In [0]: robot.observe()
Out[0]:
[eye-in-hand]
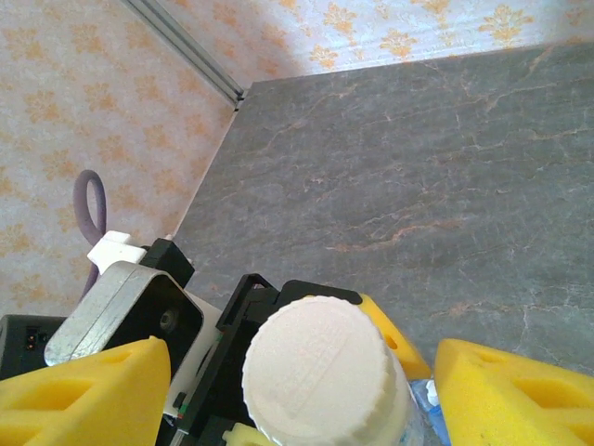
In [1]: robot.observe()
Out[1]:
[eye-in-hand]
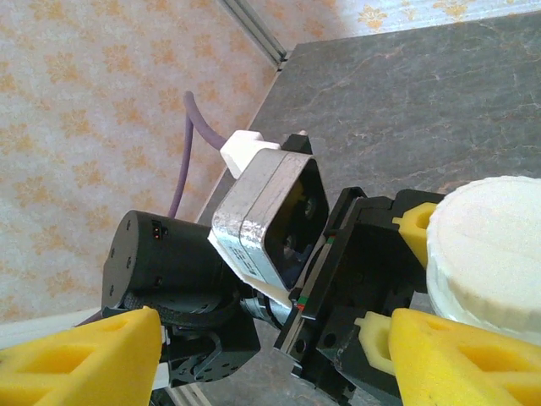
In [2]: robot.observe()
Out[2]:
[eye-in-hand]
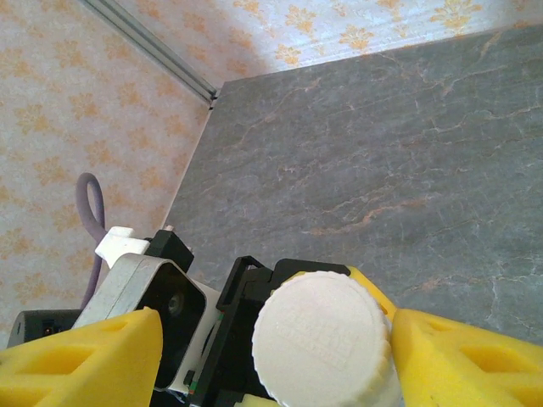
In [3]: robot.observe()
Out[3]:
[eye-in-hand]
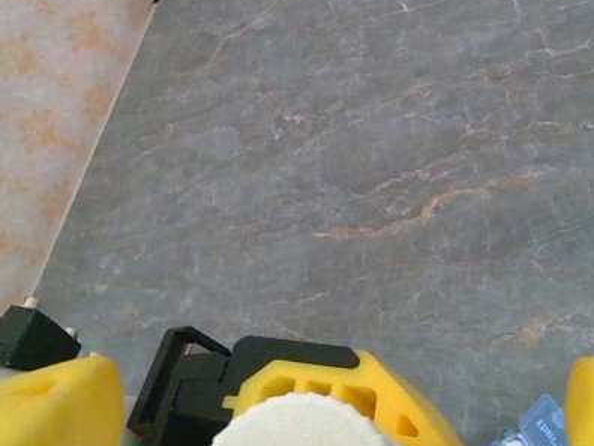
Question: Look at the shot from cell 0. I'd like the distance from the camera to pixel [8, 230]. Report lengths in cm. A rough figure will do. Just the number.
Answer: 59

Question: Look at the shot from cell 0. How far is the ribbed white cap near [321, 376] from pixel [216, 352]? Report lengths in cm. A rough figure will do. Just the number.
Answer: 9

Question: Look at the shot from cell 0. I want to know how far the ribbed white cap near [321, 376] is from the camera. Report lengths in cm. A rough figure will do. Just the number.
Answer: 9

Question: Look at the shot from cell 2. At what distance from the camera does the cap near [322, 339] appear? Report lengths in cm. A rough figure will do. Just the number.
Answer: 9

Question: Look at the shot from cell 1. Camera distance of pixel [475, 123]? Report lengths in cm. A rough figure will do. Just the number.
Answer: 43

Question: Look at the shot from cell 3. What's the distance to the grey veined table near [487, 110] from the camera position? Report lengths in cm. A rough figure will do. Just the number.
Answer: 42

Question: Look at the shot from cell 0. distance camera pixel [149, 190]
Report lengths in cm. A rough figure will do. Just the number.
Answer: 75

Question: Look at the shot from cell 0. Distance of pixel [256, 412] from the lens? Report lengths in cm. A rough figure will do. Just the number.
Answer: 9

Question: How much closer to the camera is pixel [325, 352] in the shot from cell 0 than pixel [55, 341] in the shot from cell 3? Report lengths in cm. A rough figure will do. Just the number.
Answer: 6

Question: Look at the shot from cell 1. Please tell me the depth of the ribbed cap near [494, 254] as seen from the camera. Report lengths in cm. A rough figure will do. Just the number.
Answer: 9

